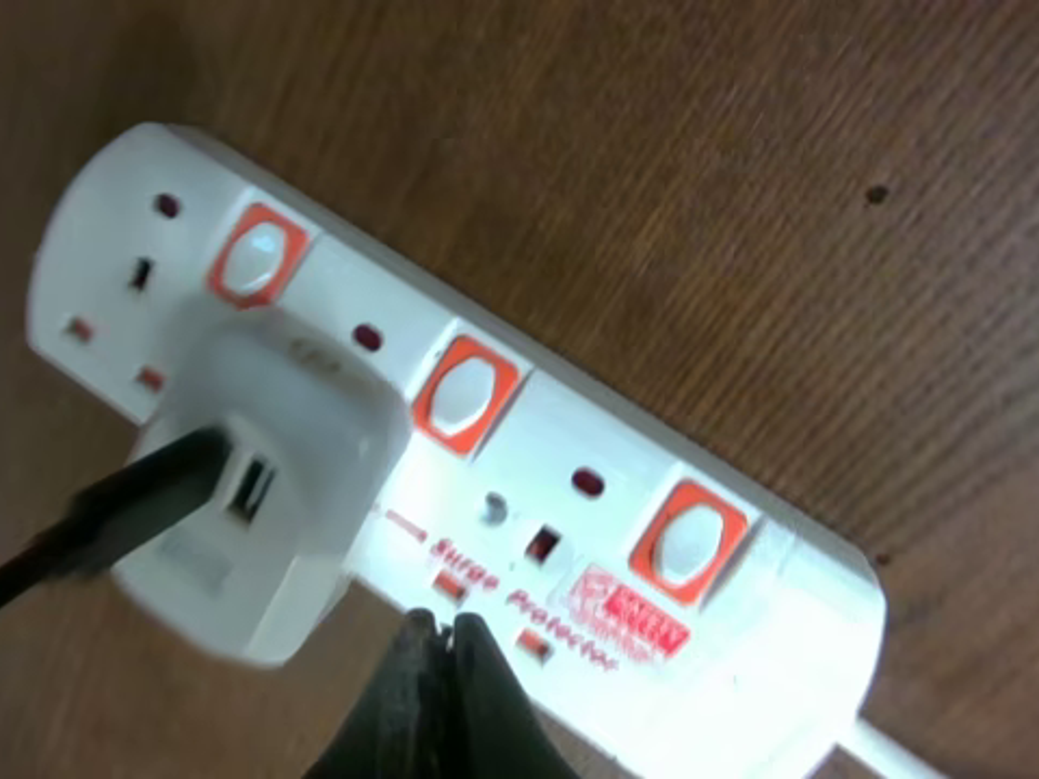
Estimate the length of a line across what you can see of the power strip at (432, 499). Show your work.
Real span ≈ 6.9 cm
Endpoints: (375, 589), (535, 342)
Apparent span = √((535 - 375)² + (589 - 342)²) = 294 px
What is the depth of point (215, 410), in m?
0.127
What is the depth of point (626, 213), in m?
0.156
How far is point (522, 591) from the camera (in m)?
0.156
